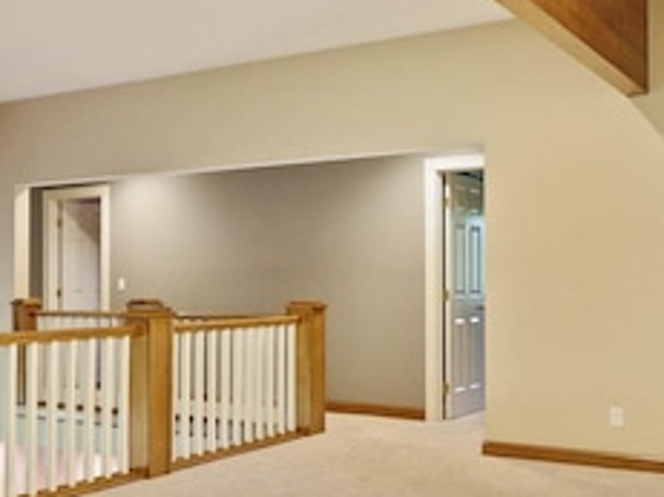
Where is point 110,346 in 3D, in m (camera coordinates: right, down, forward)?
(-1.20, 0.53, 4.79)

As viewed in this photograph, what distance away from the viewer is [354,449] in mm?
5666

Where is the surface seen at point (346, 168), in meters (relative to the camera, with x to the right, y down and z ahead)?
(0.10, -0.68, 7.72)

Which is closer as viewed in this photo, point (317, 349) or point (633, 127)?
point (633, 127)

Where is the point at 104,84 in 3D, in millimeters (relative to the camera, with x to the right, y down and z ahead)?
(-1821, -1298, 7110)

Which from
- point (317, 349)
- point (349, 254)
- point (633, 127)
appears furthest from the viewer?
point (349, 254)

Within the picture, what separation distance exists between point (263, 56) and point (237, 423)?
8.29ft

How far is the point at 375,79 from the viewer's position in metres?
5.96

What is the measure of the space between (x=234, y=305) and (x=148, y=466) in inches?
136

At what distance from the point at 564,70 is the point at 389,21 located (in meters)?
1.06

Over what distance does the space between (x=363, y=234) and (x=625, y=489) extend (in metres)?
3.53

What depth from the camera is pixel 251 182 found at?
817cm

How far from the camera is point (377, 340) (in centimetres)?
749

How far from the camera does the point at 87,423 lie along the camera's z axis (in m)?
4.66

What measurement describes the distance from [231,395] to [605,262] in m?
2.38

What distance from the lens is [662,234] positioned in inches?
200

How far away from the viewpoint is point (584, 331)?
17.2ft

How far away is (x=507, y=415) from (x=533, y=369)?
32cm

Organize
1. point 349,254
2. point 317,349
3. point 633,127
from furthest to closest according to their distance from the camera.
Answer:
1. point 349,254
2. point 317,349
3. point 633,127

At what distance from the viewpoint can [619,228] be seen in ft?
17.0

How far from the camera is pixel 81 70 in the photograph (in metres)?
6.61

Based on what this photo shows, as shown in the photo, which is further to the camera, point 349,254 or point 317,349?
point 349,254
